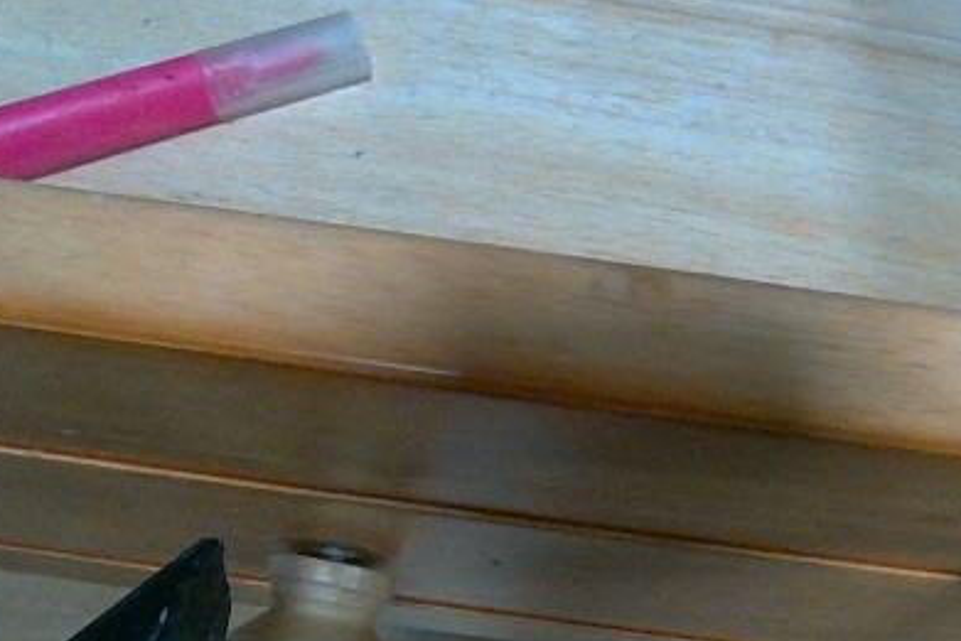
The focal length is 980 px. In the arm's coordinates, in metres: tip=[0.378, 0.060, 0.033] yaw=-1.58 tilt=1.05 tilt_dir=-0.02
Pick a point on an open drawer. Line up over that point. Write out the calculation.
Open drawer: pixel (482, 327)
Where the gripper would land: (612, 563)
Offset right in the picture ~ -0.014 m
Offset up in the picture ~ 0.007 m
Picture right, in the arm's axes = (cos(yaw), sin(yaw)) = (cos(-1.58), sin(-1.58)) = (-0.009, -1.000)
Picture up, in the arm's axes = (-sin(yaw), cos(yaw)) = (1.000, -0.009)
Move = offset right * picture right + offset up * picture up = -0.014 * (-0.009, -1.000) + 0.007 * (1.000, -0.009) = (0.007, 0.014) m
Target = tip + move = (0.378, 0.060) + (0.007, 0.014) = (0.385, 0.074) m
Length of the move = sqrt(0.007**2 + 0.014**2) = 0.016 m
Lined up to begin with (within 0.02 m)? 0.016 < 0.02, so yes
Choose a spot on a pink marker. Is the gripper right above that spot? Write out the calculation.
Pink marker: pixel (114, 114)
Where the gripper would land: (612, 563)
Offset right in the picture ~ -0.090 m
Offset up in the picture ~ 0.102 m
Picture right, in the arm's axes = (cos(yaw), sin(yaw)) = (cos(-1.58), sin(-1.58)) = (-0.009, -1.000)
Picture up, in the arm's axes = (-sin(yaw), cos(yaw)) = (1.000, -0.009)
Move = offset right * picture right + offset up * picture up = -0.090 * (-0.009, -1.000) + 0.102 * (1.000, -0.009) = (0.103, 0.089) m
Target = tip + move = (0.378, 0.060) + (0.103, 0.089) = (0.481, 0.149) m
Length of the move = sqrt(0.103**2 + 0.089**2) = 0.136 m
Lined up (within 0.02 m)? 0.136 >= 0.02, so no
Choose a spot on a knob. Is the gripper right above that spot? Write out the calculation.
Knob: pixel (315, 634)
Where the gripper would land: (612, 563)
Offset right in the picture ~ -0.033 m
Offset up in the picture ~ -0.003 m
Picture right, in the arm's axes = (cos(yaw), sin(yaw)) = (cos(-1.58), sin(-1.58)) = (-0.009, -1.000)
Picture up, in the arm's axes = (-sin(yaw), cos(yaw)) = (1.000, -0.009)
Move = offset right * picture right + offset up * picture up = -0.033 * (-0.009, -1.000) + (-0.003) * (1.000, -0.009) = (-0.003, 0.033) m
Target = tip + move = (0.378, 0.060) + (-0.003, 0.033) = (0.375, 0.093) m
Length of the move = sqrt((-0.003)**2 + 0.033**2) = 0.033 m
Lined up (within 0.02 m)? 0.033 >= 0.02, so no
